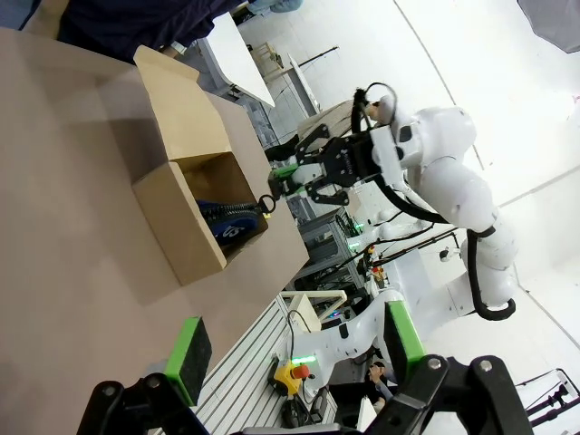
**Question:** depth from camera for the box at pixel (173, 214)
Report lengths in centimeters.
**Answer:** about 47.3 cm

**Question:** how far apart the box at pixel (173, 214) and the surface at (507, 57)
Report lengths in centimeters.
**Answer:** about 469.2 cm

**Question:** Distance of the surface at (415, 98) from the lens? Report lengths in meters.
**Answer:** about 3.862 m

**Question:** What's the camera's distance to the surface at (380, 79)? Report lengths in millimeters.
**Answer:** about 3951 mm

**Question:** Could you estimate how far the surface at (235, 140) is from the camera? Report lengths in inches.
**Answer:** about 37.1 in

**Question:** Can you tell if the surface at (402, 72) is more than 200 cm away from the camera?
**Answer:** yes

